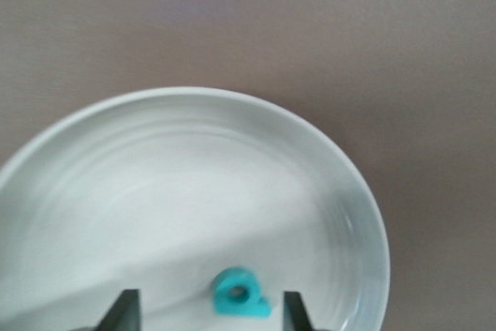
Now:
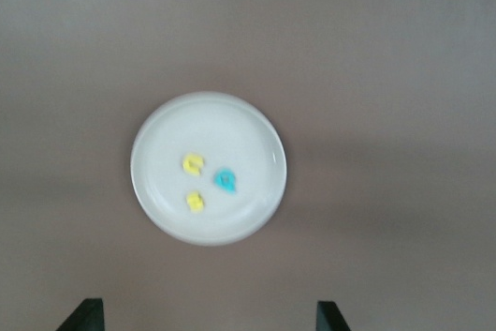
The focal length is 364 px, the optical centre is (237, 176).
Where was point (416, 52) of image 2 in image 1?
out of view
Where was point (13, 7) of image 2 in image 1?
out of view
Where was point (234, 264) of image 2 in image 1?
out of view
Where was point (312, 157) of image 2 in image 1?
[411, 160]
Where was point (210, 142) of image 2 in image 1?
[163, 225]
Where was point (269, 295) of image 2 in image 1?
out of view
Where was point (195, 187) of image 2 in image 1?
out of view
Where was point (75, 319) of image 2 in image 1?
on the gripper
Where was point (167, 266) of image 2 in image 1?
out of view
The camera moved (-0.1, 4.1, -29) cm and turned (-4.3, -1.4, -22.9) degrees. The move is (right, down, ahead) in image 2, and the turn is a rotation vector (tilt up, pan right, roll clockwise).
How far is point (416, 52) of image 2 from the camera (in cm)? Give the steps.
Same point in image 1: out of view, so can't triangulate
Depth ~ 44.4 cm
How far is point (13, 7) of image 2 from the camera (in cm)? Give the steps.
Same point in image 1: out of view, so can't triangulate
Depth ~ 42.4 cm
